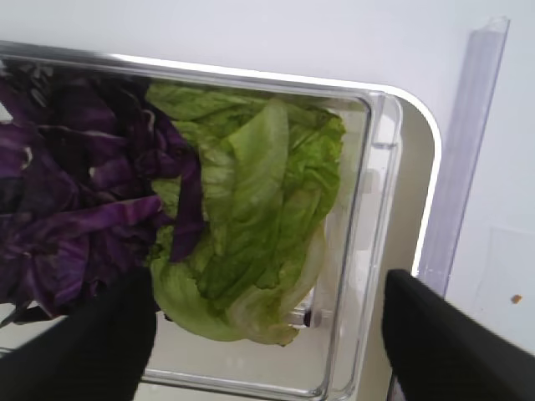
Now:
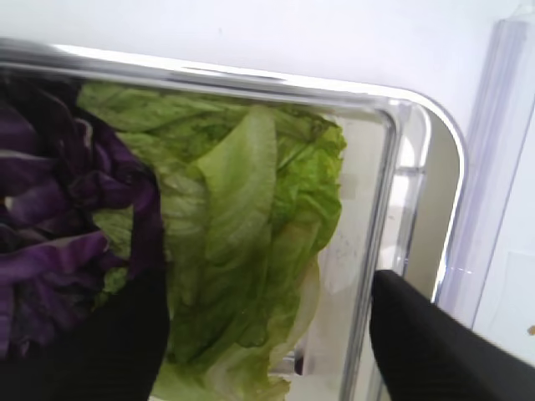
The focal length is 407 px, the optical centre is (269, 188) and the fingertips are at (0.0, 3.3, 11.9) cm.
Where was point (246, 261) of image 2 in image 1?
[263, 218]
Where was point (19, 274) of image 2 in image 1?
[96, 225]
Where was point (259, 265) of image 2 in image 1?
[273, 222]
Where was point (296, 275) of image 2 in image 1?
[303, 235]
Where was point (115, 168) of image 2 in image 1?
[169, 148]
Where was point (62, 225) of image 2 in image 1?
[128, 190]
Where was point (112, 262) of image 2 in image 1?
[163, 221]
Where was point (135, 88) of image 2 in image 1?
[186, 86]
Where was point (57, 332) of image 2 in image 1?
[118, 275]
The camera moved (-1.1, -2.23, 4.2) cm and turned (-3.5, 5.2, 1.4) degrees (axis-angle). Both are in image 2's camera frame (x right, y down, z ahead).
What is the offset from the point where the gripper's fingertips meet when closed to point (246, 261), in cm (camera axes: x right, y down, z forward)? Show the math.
In image 1: (263, 218)
Lens distortion: small
Corrected for the turn = (263, 218) rotated by (3.5, -5.2, -1.4) degrees = (226, 194)
Shift in y = 194 - 261 = -67 px
Pixels from centre = 194 - 188 = 6 px
Depth = (focal length * move down - pixels from centre * move ahead) / shift = (407 * (-2.23) - 6 * 4.2) / (-67) = (-907.61 - 25.2) / (-67) = -932.81 / (-67) = 13.9 cm
Right of the camera = (x - centre x) * depth / focal length = (246 - 269) * 13.9 / 407 = -0.8 cm
Down from the camera = (y - centre y) * depth / focal length = (261 - 188) * 13.9 / 407 = 2.5 cm
Offset = (right, down, depth) - fingertips = (-0.8, 2.5, 13.9) - (0.0, 3.3, 11.9) = (-0.8, -0.8, 2.0) cm
If I closed now, would that point be between the fingertips? no
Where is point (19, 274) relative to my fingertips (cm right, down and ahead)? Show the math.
In image 1: (96, 225)
Lens distortion: small
Corrected for the turn = (96, 225) rotated by (3.5, -5.2, -1.4) degrees = (52, 206)
Shift in y = 206 - 274 = -68 px
Pixels from centre = 206 - 188 = 18 px
Depth = (focal length * move down - pixels from centre * move ahead) / shift = (407 * (-2.23) - 18 * 4.2) / (-68) = (-907.61 - 75.6) / (-68) = -983.21 / (-68) = 14.5 cm
Right of the camera = (x - centre x) * depth / focal length = (19 - 269) * 14.5 / 407 = -8.9 cm
Down from the camera = (y - centre y) * depth / focal length = (274 - 188) * 14.5 / 407 = 3.1 cm
Offset = (right, down, depth) - fingertips = (-8.9, 3.1, 14.5) - (0.0, 3.3, 11.9) = (-8.9, -0.2, 2.6) cm
If I closed now, would that point be between the fingertips? no
